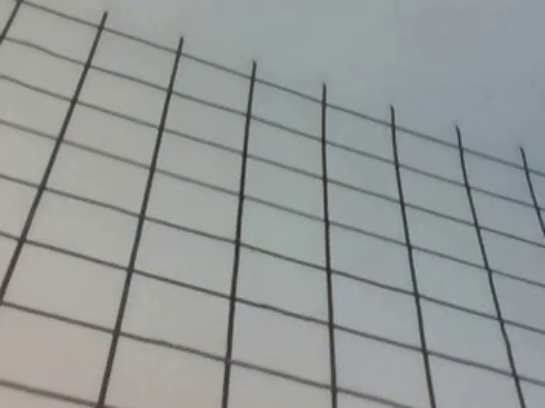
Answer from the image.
Q1. Tell me the distance from the viewpoint to the surface at (180, 31). Use meters. Tell me briefly.
A1. About 0.572m.

Q2. How far does the surface at (157, 179) sit from the surface at (0, 110) in meters? Answer in a sentence.
A2. The distance is about 0.084m.

Q3. In the actual world, the surface at (342, 273) is how far from the surface at (305, 208) in meters? Answer in a sentence.
A3. They're about 0.046m apart.

Q4. How much further away from here is the surface at (419, 165) than the surface at (342, 273) in meters? Tell me briefly.
A4. 0.100m farther.

